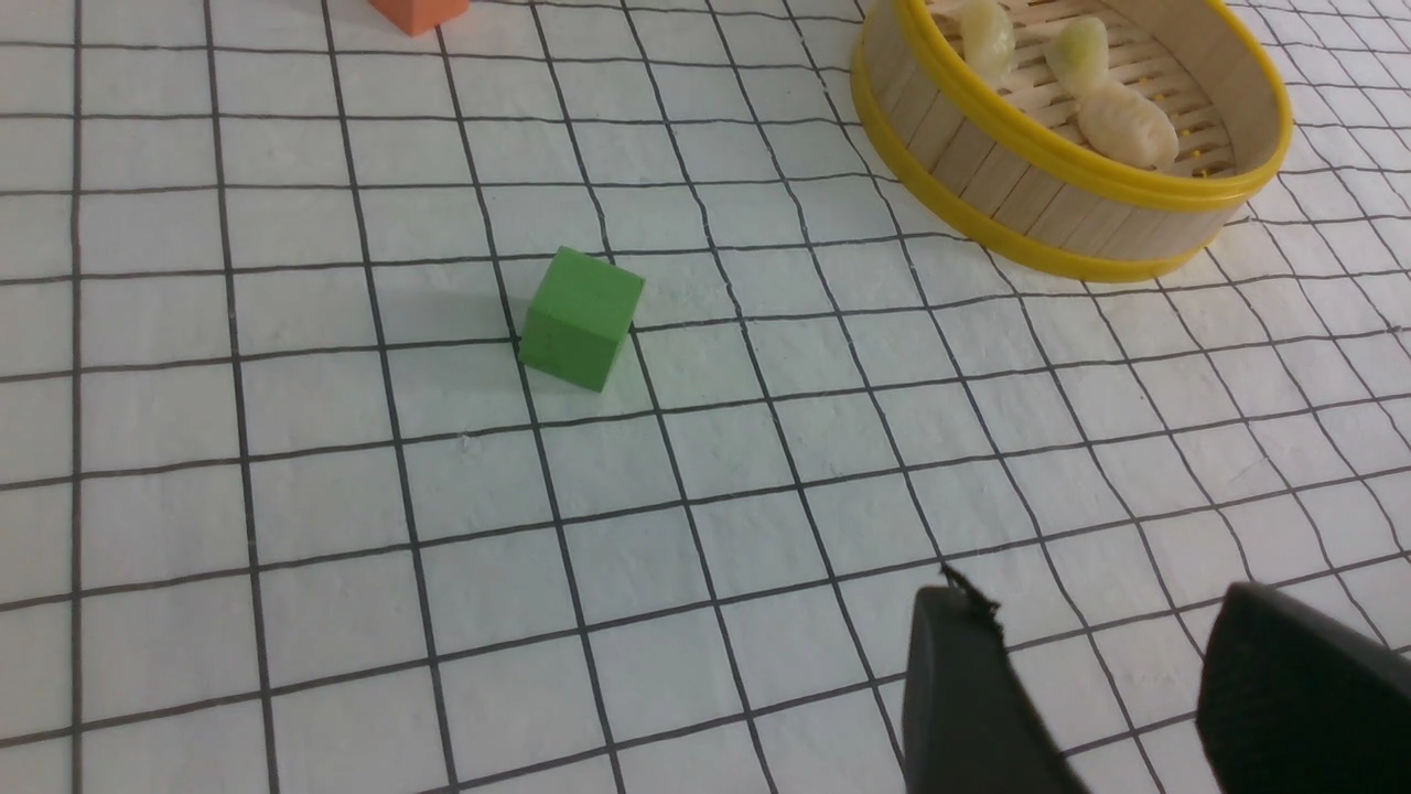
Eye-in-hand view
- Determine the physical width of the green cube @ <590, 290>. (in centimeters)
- Approximately 3.7 centimeters.
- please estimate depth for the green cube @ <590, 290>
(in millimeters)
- Around 377 millimeters.
